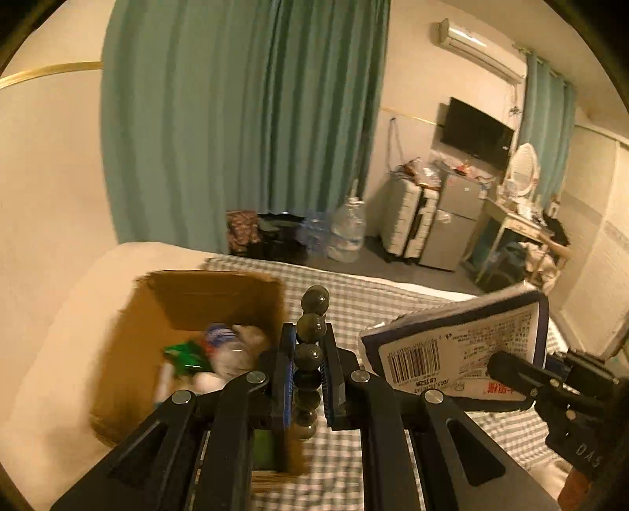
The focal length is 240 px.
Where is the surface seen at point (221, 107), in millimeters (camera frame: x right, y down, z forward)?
(-420, -806, 966)

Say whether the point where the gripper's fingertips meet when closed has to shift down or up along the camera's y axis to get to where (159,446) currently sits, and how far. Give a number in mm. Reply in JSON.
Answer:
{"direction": "down", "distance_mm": 19}

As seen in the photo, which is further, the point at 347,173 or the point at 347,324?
the point at 347,173

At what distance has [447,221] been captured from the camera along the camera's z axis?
4.915 feet

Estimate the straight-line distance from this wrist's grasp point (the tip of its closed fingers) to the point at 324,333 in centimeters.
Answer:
2.3

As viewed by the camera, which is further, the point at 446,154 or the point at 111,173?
the point at 446,154

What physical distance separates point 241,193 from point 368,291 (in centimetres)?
148.4

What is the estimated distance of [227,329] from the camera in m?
0.36

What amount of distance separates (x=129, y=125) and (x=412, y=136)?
1.84 metres

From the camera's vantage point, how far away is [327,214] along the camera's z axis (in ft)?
6.07

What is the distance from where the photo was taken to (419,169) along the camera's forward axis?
1.48 meters

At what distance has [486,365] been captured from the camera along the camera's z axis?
0.11m

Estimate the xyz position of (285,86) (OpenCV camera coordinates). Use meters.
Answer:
(-0.152, -1.425, 1.501)

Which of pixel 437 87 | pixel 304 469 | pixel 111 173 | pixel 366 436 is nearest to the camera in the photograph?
pixel 366 436

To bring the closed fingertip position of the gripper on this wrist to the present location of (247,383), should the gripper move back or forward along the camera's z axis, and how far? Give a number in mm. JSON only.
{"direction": "back", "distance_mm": 51}

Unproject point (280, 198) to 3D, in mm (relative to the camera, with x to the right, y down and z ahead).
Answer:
(-223, -618, 2060)

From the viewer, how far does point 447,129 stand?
141.5 centimetres

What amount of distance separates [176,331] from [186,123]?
2.730ft

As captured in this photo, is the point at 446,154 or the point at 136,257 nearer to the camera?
the point at 136,257

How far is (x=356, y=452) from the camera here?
27.0 centimetres

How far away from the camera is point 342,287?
52.2 cm

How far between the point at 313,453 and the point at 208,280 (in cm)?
29.2

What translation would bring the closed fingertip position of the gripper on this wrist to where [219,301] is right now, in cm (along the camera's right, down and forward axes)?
(-13.1, 1.5, 22.3)

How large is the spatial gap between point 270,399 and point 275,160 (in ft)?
6.64

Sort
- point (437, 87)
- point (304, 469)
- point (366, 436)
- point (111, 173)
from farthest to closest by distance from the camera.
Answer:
1. point (437, 87)
2. point (111, 173)
3. point (304, 469)
4. point (366, 436)

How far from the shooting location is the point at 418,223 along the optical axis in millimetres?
1563

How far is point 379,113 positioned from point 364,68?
403 millimetres
